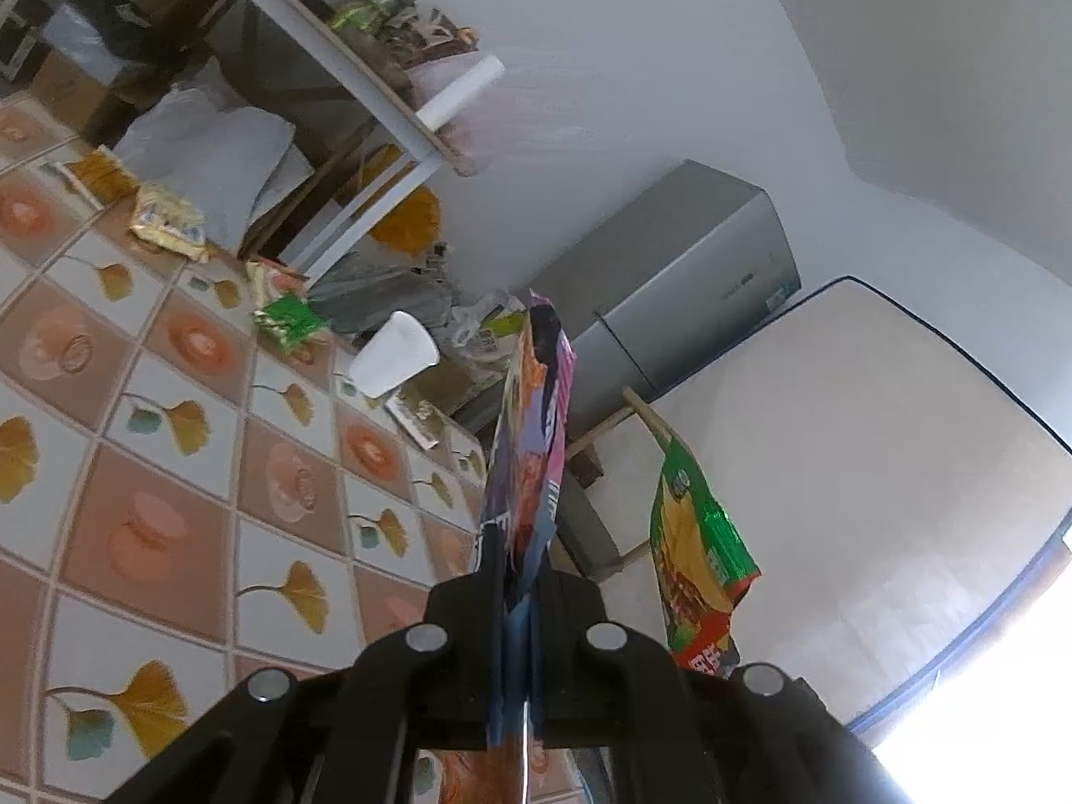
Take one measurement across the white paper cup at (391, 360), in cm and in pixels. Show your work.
Actual span ≈ 6.3 cm
Edge pixels: (370, 339), (410, 379)
Apparent span = √((410 - 370)² + (379 - 339)²) = 57 px
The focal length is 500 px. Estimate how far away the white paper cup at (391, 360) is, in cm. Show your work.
Distance = focal length × actual span / apparent span = 500 × 6.3 / 57 = 55.3 cm
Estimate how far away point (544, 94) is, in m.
0.88
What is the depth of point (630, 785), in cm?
4.7
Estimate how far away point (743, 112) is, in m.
1.98
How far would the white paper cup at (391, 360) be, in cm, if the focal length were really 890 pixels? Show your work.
Distance = focal length × actual span / apparent span = 890 × 6.3 / 57 = 98.4 cm
